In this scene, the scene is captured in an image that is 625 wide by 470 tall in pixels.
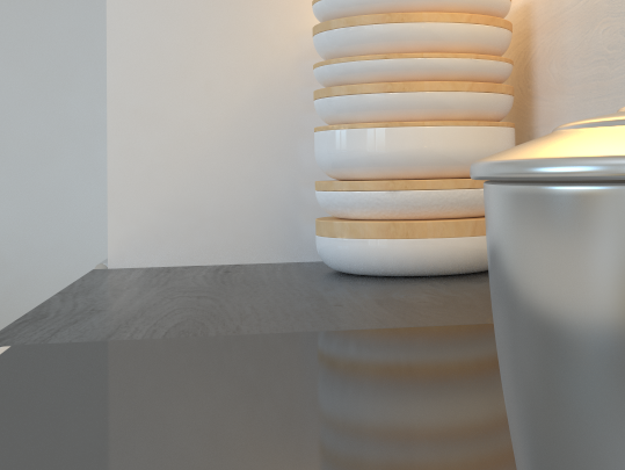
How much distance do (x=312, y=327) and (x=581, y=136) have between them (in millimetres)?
559

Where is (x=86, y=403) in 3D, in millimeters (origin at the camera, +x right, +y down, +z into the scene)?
(-126, 93, 605)

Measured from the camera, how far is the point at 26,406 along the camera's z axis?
603 millimetres

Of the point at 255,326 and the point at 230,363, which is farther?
the point at 255,326

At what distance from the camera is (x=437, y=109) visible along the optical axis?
1229 mm

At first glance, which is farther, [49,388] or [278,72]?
[278,72]

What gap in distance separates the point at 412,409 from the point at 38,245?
3368mm

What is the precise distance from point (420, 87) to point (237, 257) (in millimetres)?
434

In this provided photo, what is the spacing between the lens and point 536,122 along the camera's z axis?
1312 millimetres

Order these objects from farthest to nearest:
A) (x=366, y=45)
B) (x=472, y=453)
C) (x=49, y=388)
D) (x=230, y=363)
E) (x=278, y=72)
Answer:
(x=278, y=72) > (x=366, y=45) > (x=230, y=363) > (x=49, y=388) > (x=472, y=453)

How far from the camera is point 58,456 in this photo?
49 cm

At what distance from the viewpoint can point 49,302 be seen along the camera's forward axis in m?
1.12

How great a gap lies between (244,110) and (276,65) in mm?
82

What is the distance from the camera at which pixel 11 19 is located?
371cm

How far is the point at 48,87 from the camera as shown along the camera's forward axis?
374 centimetres

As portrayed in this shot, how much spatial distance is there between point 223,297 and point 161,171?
0.43 metres

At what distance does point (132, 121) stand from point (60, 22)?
240cm

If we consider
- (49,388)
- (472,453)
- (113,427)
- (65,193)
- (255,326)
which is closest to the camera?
(472,453)

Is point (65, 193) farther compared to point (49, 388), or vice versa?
point (65, 193)

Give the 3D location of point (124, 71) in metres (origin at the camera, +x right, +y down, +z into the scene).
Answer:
(-0.27, -0.24, 1.49)

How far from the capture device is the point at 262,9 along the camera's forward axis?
1.50 metres

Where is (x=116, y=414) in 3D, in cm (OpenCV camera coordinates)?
(-10, 9, 57)

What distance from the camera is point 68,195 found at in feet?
12.3
